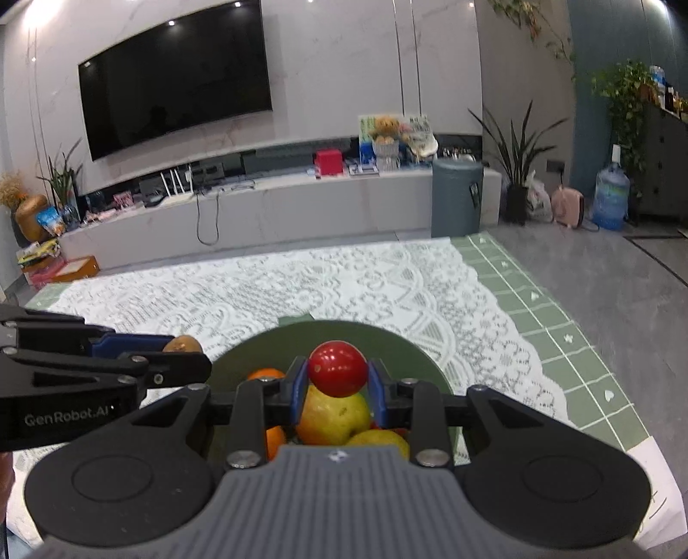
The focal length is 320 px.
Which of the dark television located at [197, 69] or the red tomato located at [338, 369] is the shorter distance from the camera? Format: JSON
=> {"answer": "red tomato"}
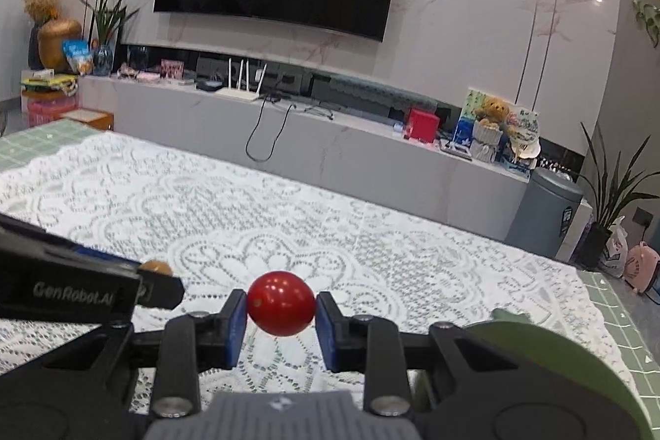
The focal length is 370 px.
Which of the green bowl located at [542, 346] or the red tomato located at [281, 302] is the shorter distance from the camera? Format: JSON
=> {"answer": "red tomato"}
